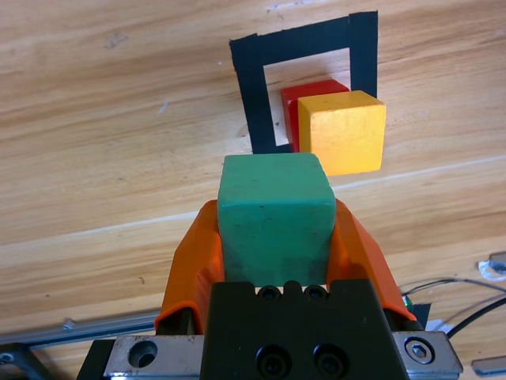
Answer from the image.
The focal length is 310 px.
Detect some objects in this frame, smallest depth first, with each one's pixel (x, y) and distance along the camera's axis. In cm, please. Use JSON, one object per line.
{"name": "yellow cube", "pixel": [345, 130], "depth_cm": 16.5}
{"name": "red cube", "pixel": [290, 96], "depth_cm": 21.0}
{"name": "black tape square", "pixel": [358, 32], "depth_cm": 21.5}

